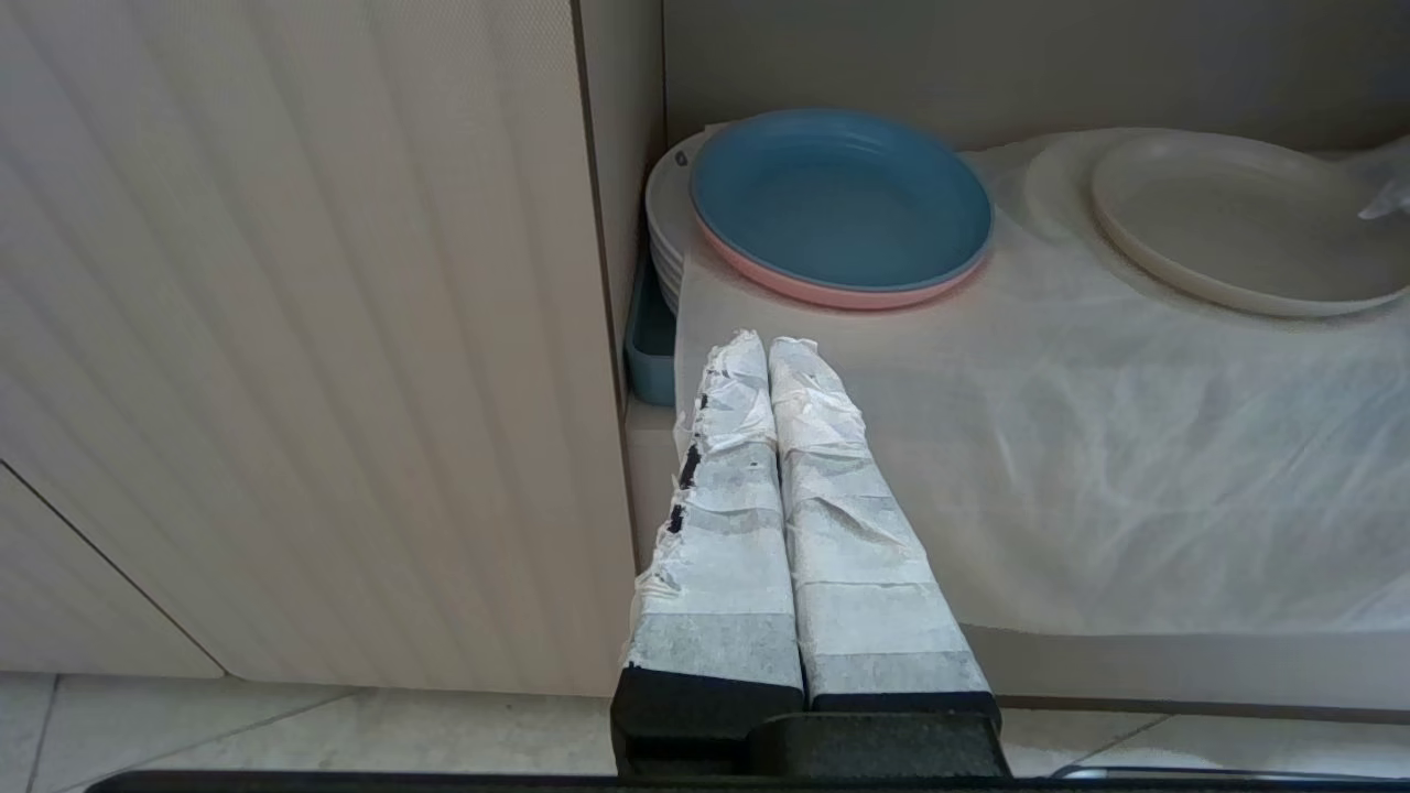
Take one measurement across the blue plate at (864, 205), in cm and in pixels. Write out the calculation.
Actual size ≈ 18.8 cm
Edge pixels: (696, 163), (988, 236)
Size in pixels = √((988 - 696)² + (236 - 163)²) = 301 px
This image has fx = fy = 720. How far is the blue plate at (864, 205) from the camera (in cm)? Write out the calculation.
Depth = focal length · actual size / size in pixels = 720 · 18.8 / 301 = 45.0 cm
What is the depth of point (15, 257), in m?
0.326
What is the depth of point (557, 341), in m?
0.344
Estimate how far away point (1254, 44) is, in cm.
57.3
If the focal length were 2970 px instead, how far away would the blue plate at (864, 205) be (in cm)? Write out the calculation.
Depth = focal length · actual size / size in pixels = 2970 · 18.8 / 301 = 185.5 cm
